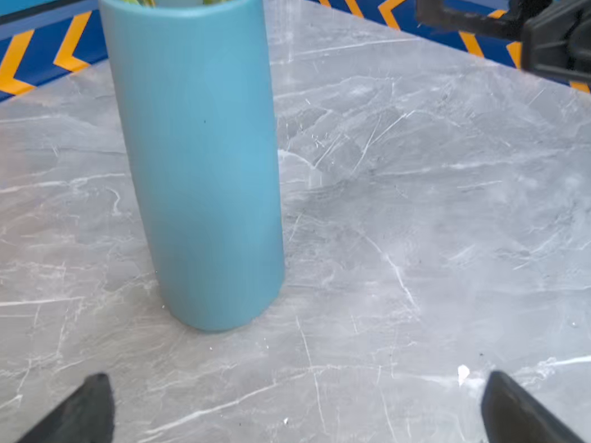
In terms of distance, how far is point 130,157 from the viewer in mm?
195

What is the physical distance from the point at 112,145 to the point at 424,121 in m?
0.38

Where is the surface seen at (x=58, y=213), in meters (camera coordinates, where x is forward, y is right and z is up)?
(0.364, -0.225, 0.008)

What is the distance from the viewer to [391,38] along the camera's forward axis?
61.4 cm

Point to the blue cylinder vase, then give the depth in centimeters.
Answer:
[194,140], 17.5 centimeters

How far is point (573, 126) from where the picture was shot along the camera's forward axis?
46.5 centimetres

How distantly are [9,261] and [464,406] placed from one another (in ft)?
1.22

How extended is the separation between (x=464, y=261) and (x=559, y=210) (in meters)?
0.13

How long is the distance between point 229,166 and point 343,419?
17.5 cm

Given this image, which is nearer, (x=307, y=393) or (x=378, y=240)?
(x=307, y=393)

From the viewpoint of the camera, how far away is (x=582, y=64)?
11.8cm

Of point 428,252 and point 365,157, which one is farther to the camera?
point 365,157

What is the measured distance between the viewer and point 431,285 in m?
0.32

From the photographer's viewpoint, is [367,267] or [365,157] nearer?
[367,267]

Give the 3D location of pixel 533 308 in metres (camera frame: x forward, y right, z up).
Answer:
(0.311, 0.192, -0.064)

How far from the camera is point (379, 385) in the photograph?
273mm

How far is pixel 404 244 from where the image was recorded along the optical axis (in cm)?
34.8

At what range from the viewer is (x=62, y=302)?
1.009 ft
